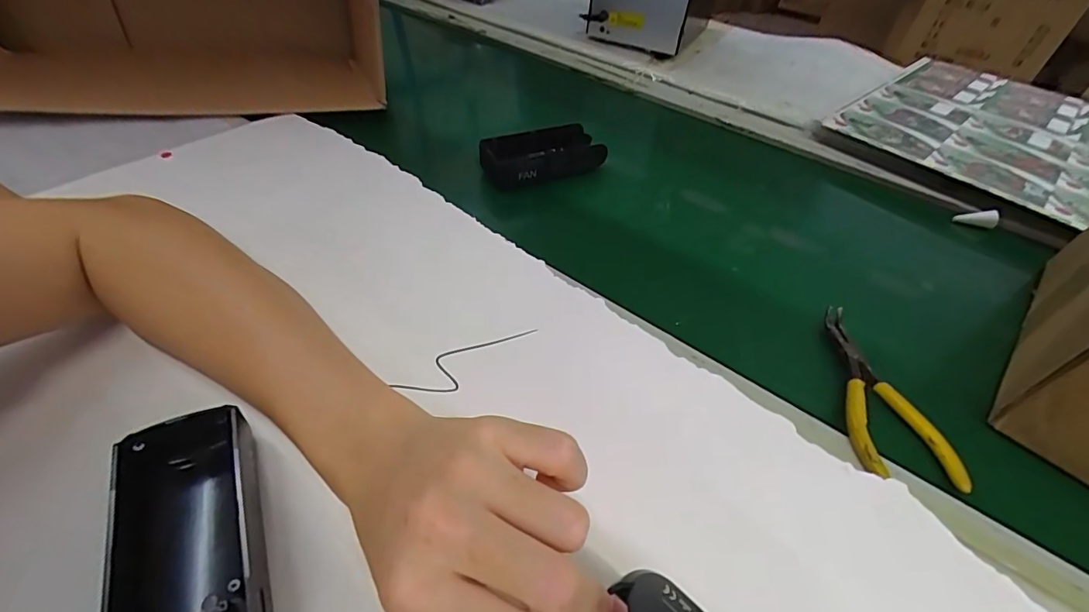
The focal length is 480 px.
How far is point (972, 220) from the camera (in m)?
0.404
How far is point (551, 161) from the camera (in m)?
0.407
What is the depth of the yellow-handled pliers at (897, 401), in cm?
27.5
